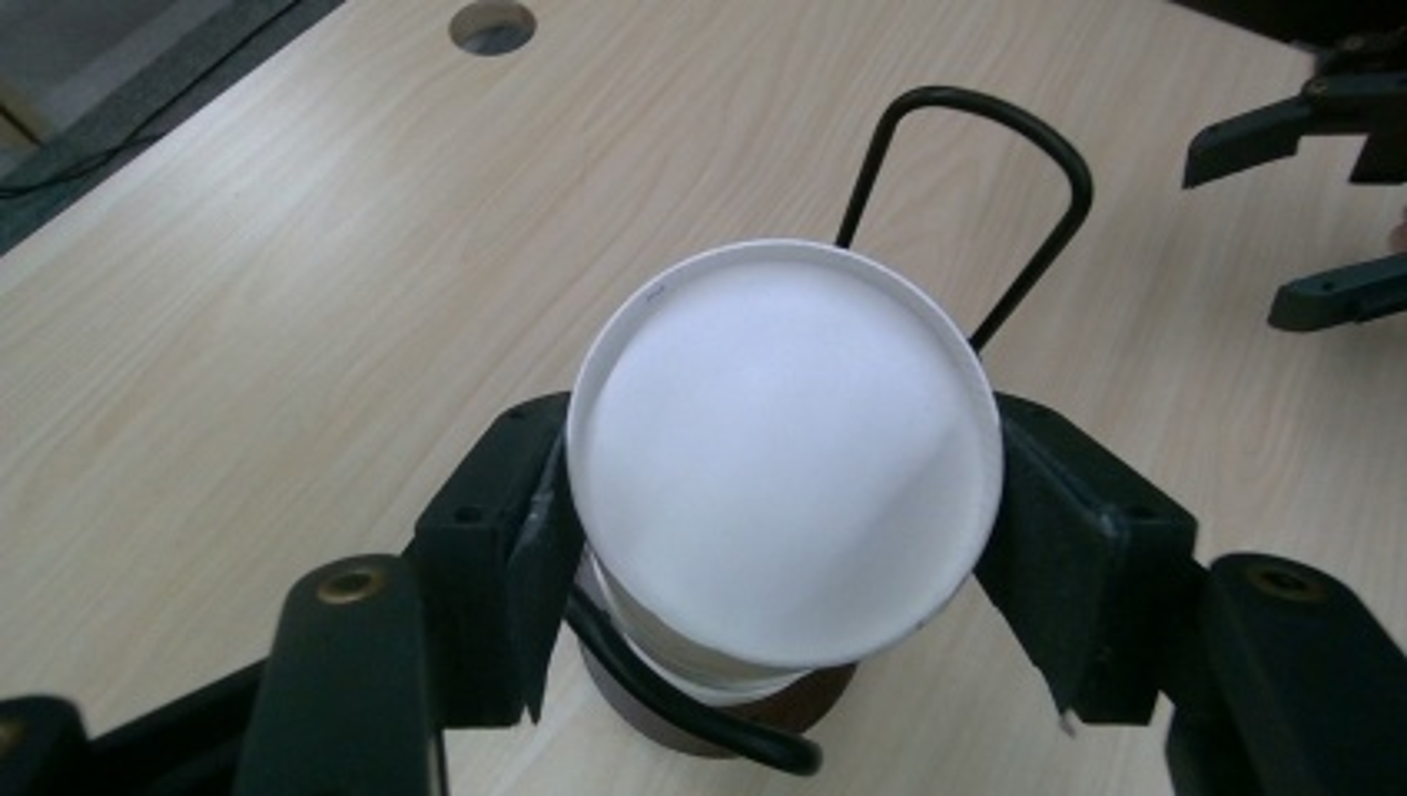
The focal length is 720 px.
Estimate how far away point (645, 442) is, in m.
0.084
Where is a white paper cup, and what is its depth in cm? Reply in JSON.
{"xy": [784, 426], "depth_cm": 8.6}
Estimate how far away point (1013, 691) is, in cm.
26.3
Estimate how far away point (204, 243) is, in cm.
33.6
